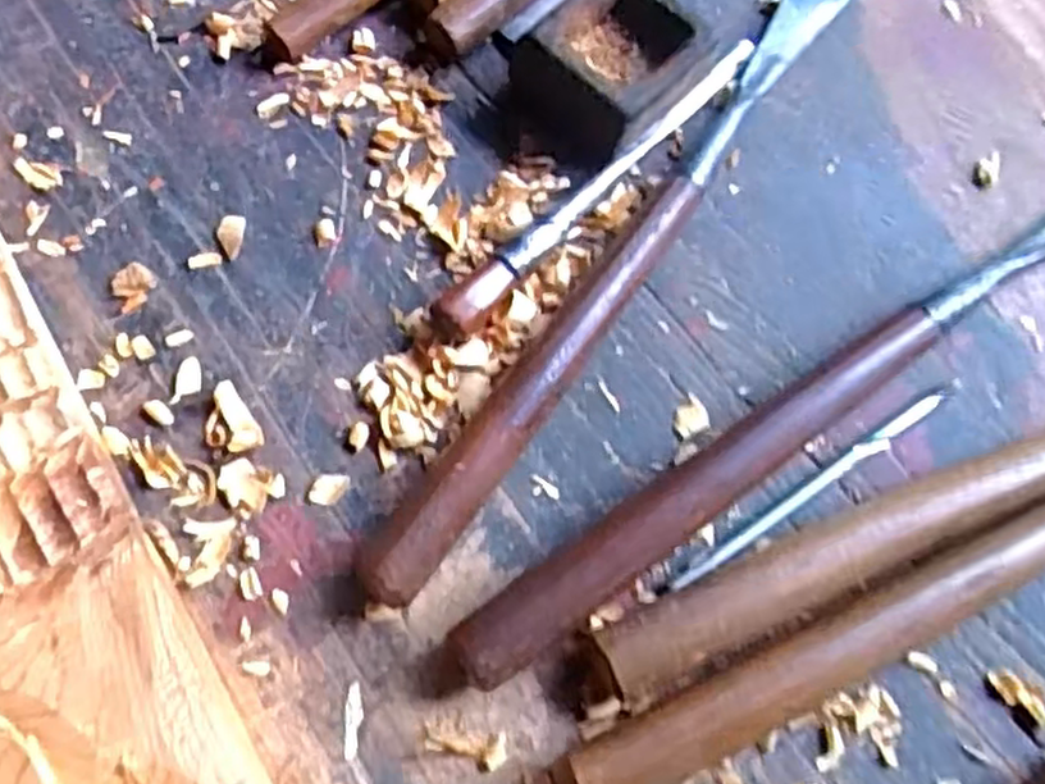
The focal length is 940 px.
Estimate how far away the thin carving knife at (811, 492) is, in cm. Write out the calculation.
Opposite edges: (665, 592), (950, 389)
Physical span across the line of sight ≈ 9.7 cm
Span in the image = √((950 − 665)² + (592 − 389)²) = 350 px
Distance from the camera = focal length × physical span / span in the image = 940 × 9.7 / 350 = 26.1 cm
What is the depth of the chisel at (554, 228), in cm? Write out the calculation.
Opposite edges: (434, 325), (748, 58)
Physical span across the line of sight ≈ 12.8 cm
Span in the image = √((748 − 434)² + (325 − 58)²) = 412 px
Distance from the camera = focal length × physical span / span in the image = 940 × 12.8 / 412 = 29.2 cm
